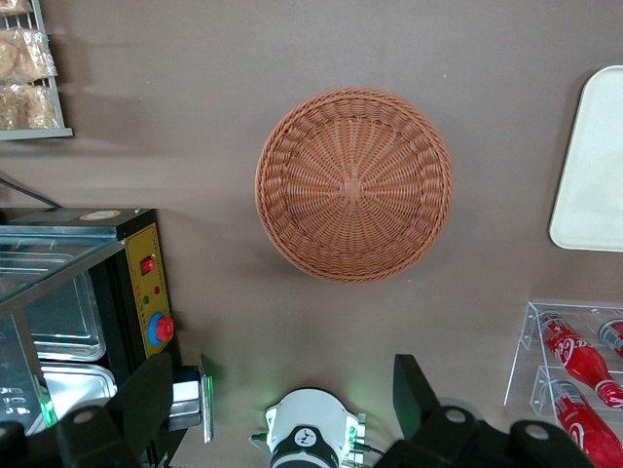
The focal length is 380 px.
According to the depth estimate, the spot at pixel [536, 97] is 0.540 m from the camera.
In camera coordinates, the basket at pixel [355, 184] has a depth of 0.595 m.
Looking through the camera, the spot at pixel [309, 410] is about 0.693 m away.
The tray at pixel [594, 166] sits 0.557 m from the camera.
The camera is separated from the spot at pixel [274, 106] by 0.584 m.
